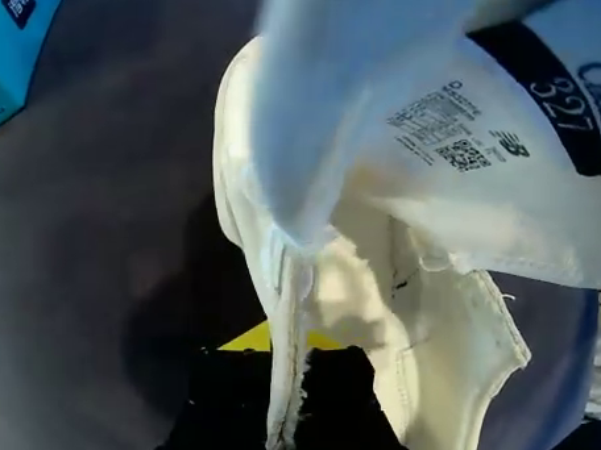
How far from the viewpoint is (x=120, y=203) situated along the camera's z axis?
0.500 ft

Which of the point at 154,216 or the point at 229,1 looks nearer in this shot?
the point at 154,216

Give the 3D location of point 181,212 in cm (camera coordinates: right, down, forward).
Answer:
(-7.2, -0.7, 15.9)

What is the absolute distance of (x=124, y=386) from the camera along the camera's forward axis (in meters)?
0.133

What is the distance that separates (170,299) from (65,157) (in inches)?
5.36

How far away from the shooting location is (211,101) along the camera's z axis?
17.3cm

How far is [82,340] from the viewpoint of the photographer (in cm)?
13.3

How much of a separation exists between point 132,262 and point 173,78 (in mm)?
136

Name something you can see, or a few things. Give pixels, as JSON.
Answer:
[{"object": "labelled tongue", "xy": [550, 144]}]

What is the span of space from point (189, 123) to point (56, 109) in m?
0.134

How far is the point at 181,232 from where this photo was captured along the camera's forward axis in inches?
6.17

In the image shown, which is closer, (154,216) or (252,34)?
(154,216)

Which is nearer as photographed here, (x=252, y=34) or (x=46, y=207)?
(x=46, y=207)

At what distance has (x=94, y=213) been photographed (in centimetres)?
14.8

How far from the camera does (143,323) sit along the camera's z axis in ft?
0.472

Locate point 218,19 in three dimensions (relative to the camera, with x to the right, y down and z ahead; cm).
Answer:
(-6.9, -18.0, 18.7)

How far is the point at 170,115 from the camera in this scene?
16.7 centimetres

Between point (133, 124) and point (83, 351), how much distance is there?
164 mm
